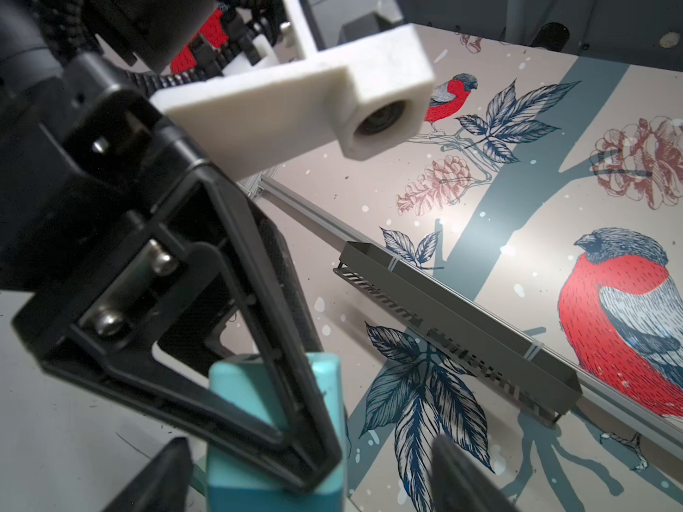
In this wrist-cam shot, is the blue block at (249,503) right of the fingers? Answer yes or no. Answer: No
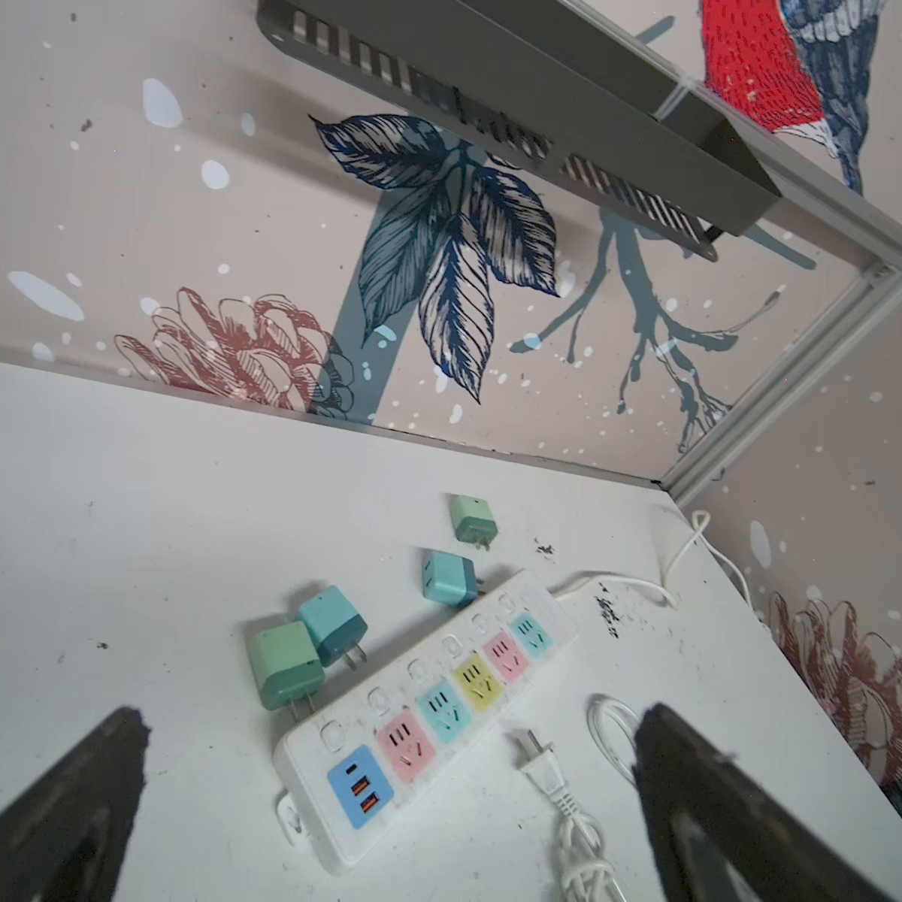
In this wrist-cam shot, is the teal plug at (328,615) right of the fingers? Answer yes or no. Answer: No
